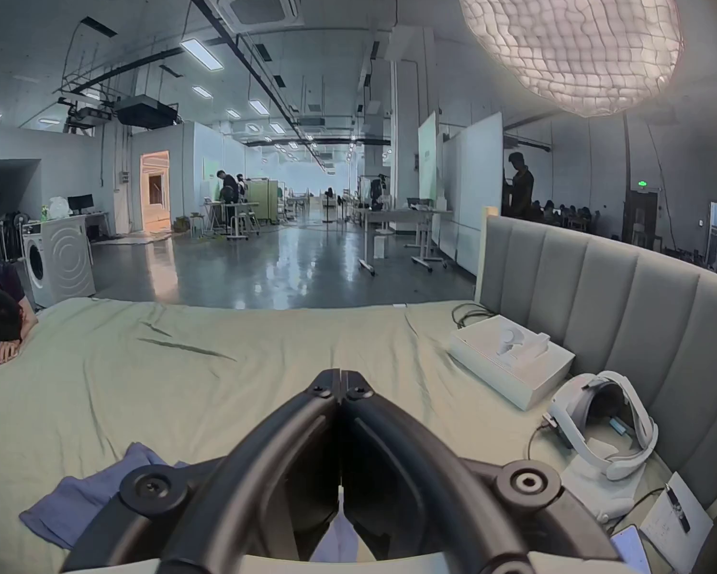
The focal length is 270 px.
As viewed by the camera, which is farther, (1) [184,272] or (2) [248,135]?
(2) [248,135]

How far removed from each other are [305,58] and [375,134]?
9.263 ft

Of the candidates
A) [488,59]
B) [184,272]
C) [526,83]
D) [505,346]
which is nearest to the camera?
[505,346]

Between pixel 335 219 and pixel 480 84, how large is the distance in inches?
209.58

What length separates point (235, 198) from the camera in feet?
19.442

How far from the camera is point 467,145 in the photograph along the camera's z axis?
2.954 metres

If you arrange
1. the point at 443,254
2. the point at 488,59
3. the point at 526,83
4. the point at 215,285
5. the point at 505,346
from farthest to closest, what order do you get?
the point at 488,59 → the point at 443,254 → the point at 215,285 → the point at 526,83 → the point at 505,346

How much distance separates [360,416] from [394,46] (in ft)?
16.837

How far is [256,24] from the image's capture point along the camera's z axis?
88.94 inches

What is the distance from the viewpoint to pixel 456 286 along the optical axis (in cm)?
286.1

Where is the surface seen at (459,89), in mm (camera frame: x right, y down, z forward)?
(2631, -4798, 5308)

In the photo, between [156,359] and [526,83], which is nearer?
[156,359]

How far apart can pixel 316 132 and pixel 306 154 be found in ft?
2.960

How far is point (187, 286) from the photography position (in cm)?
261.6

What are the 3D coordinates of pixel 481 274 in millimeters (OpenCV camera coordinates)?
(504, -43, 1049)

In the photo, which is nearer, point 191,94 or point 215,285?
point 215,285

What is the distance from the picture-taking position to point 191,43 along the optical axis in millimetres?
2469

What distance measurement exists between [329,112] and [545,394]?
27.159ft

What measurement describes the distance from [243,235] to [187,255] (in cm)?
160.2

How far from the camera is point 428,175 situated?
12.790ft

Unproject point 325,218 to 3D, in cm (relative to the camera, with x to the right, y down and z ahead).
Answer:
(-82.2, -170.6, 661.0)

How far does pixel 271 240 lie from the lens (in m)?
5.168

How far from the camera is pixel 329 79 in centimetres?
599.1
